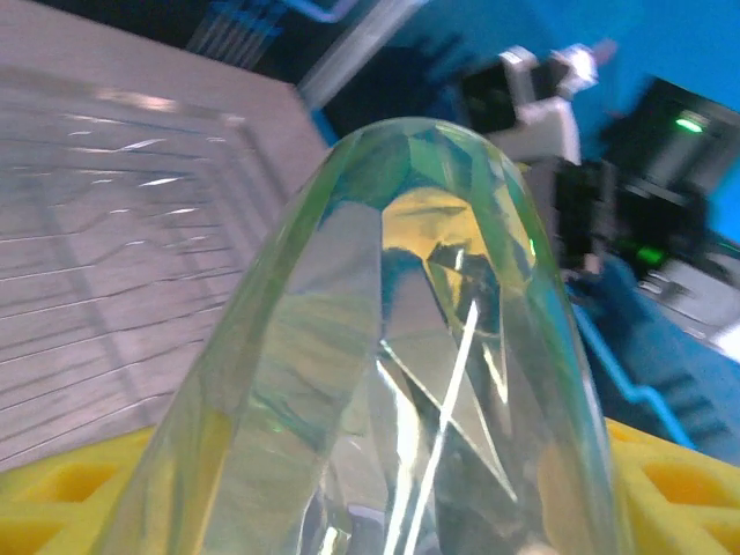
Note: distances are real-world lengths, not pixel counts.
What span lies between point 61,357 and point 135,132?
292 millimetres

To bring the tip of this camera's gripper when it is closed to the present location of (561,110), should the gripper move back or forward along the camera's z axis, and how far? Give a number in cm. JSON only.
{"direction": "forward", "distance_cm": 16.1}

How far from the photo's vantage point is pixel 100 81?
20.29 inches

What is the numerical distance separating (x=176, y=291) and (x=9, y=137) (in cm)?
19.8

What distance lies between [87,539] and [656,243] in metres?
0.332

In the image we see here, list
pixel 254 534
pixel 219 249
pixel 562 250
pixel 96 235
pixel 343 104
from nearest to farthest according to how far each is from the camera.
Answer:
pixel 254 534 → pixel 562 250 → pixel 96 235 → pixel 219 249 → pixel 343 104

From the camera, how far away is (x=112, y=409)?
34.8 centimetres

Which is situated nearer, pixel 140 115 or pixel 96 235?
pixel 96 235

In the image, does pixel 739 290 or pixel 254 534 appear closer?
pixel 254 534

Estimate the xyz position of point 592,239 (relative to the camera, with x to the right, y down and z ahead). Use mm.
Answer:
(116, -19, 232)

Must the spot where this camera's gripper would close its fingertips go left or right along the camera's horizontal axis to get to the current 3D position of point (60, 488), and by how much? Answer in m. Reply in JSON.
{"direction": "left", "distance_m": 0.046}

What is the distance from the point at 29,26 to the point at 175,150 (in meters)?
0.186

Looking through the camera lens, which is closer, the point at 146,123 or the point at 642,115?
the point at 642,115

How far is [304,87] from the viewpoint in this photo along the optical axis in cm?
89.8

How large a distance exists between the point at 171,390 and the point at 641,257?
38.4cm

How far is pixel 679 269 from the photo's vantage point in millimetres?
280

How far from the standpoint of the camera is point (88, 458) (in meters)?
0.067

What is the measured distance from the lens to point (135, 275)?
42.2cm

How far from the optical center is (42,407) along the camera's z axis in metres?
0.315

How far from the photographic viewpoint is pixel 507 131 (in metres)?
0.264

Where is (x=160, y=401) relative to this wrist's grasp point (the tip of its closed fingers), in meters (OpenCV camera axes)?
(-0.179, 0.071, 0.285)

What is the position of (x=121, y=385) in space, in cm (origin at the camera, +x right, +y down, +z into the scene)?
(-20.1, 8.8, 36.2)

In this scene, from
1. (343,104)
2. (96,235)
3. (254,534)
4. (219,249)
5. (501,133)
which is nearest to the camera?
(254,534)

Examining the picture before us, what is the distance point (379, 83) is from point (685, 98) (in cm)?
67.7

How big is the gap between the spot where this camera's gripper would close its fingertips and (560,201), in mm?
190

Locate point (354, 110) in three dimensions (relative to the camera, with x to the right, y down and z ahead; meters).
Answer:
(-0.031, -0.331, 0.893)

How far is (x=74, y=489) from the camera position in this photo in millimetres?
66
